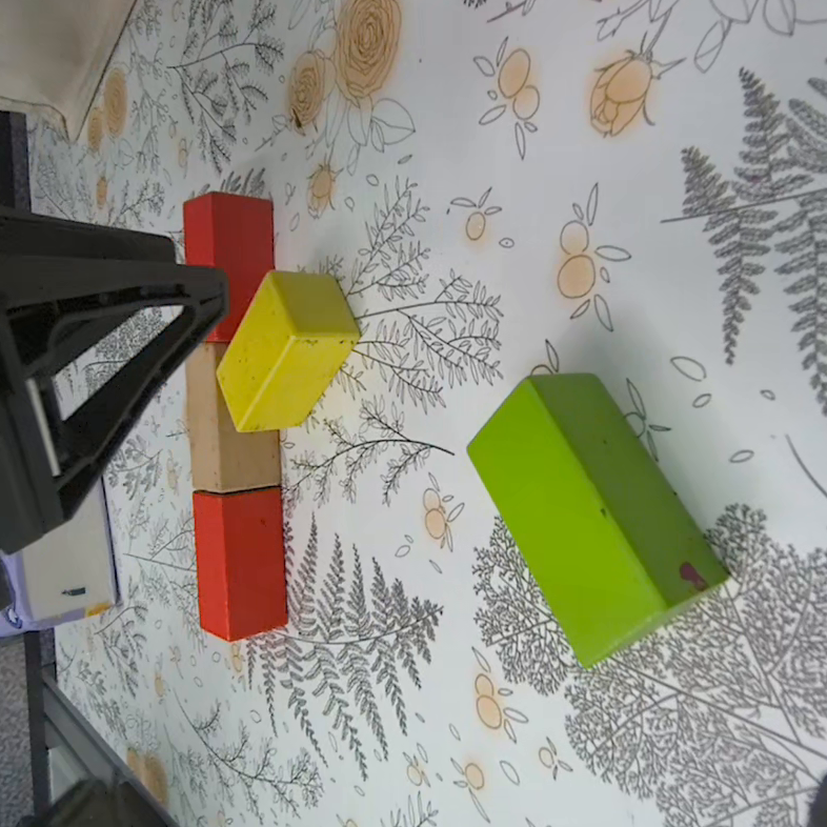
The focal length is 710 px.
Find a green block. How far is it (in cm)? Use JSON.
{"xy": [607, 536], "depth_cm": 16.0}
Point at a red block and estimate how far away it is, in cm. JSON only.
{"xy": [243, 571], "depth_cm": 31.0}
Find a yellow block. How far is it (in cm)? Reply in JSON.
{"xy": [299, 330], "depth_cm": 25.4}
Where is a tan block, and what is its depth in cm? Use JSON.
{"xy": [236, 462], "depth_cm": 30.6}
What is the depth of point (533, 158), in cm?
20.6
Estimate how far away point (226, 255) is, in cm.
29.8
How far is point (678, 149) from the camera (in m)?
0.174
